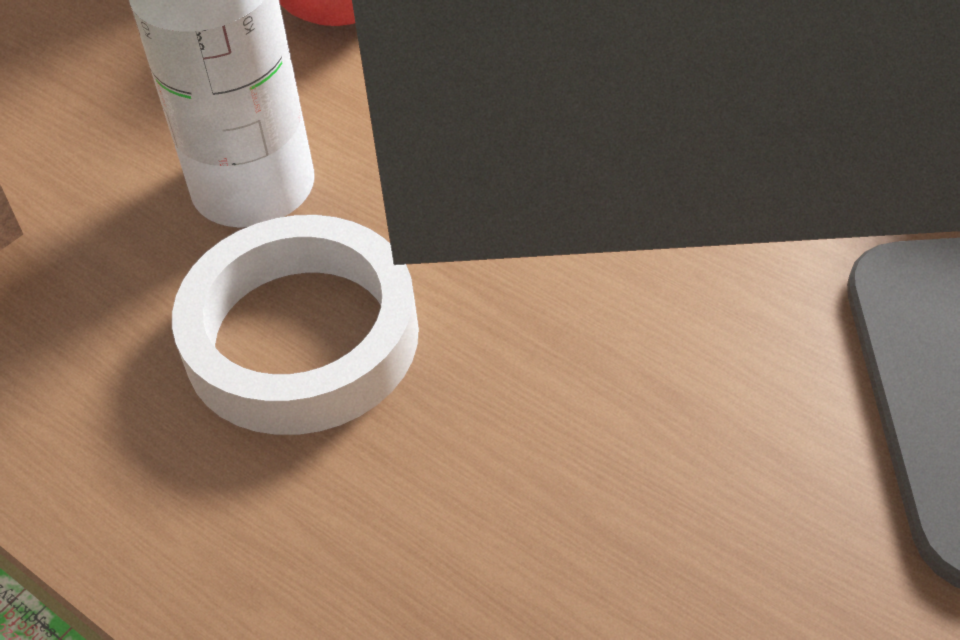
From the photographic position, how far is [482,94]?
40.4 centimetres

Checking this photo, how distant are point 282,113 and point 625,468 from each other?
218 mm

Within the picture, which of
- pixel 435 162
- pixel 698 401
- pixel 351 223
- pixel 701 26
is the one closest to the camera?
pixel 701 26

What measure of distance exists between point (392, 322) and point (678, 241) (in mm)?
148

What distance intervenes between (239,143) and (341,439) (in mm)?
141

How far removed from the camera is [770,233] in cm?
45.6

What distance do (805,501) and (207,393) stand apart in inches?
9.60

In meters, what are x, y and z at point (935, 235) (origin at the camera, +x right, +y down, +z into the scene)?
(0.204, -0.038, 0.605)

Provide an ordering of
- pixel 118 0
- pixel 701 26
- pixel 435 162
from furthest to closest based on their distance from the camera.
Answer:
pixel 118 0 > pixel 435 162 > pixel 701 26

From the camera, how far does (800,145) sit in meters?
0.425

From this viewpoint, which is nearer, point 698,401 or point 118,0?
point 698,401

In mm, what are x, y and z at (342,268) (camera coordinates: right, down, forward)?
(-62, -23, 604)

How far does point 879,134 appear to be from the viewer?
16.62 inches

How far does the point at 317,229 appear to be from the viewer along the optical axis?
0.596 metres

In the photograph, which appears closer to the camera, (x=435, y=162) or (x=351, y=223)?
(x=435, y=162)

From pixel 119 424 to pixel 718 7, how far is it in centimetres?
31.3

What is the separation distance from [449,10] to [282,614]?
0.242 meters

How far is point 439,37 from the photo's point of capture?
0.387 meters

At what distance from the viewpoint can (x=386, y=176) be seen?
430 mm

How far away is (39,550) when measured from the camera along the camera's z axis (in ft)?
1.730

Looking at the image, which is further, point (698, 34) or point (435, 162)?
point (435, 162)

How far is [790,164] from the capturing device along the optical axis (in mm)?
431

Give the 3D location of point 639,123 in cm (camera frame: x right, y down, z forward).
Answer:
(4.9, -6.0, 41.5)
